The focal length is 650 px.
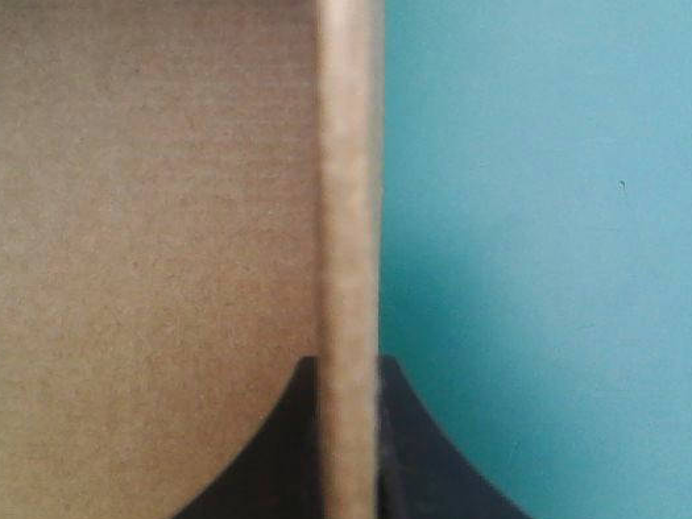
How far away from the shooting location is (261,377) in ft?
0.533

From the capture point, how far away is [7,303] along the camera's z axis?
163 millimetres

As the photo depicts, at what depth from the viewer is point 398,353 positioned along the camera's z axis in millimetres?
307

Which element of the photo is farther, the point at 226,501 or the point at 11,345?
the point at 11,345

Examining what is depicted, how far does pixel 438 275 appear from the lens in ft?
1.014

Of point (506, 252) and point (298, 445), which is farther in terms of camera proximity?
point (506, 252)

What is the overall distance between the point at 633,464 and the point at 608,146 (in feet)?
0.454

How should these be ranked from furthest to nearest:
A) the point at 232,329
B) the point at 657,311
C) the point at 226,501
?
the point at 657,311 > the point at 232,329 > the point at 226,501

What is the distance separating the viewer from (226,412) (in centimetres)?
16.4

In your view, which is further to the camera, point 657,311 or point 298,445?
point 657,311

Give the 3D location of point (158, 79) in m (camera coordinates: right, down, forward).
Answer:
(-0.045, -0.043, 0.154)

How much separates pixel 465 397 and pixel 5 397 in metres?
0.191

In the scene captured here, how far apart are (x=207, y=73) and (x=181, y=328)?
0.063 meters

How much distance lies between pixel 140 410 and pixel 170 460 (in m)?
0.015

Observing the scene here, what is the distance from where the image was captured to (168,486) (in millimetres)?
168

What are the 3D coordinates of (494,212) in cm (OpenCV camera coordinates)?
(7.0, -2.2, 30.8)

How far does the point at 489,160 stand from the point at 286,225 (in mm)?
182

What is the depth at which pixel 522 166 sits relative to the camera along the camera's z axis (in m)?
0.309

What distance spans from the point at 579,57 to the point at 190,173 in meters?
0.229

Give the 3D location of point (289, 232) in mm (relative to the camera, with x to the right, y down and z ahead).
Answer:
(-14, -7, 157)

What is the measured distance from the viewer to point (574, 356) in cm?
28.7

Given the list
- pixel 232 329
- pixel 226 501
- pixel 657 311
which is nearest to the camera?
pixel 226 501

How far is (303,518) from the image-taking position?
0.234 ft
